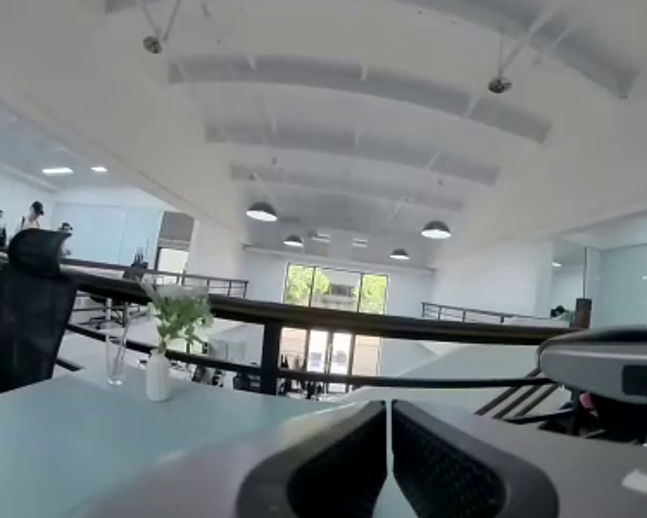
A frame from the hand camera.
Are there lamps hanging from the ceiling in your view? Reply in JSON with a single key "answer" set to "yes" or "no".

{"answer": "yes"}

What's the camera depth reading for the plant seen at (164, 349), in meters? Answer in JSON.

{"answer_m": 0.6}

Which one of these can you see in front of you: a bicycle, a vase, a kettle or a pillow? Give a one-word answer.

Vase

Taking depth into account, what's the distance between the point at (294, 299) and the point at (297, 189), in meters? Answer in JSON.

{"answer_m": 2.6}

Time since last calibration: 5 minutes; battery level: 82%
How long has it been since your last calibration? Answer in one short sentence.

It has been 5 minutes since my last calibration.

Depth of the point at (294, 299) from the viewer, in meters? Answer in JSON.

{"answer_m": 6.3}

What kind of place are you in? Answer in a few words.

A bright, open, multi-level office

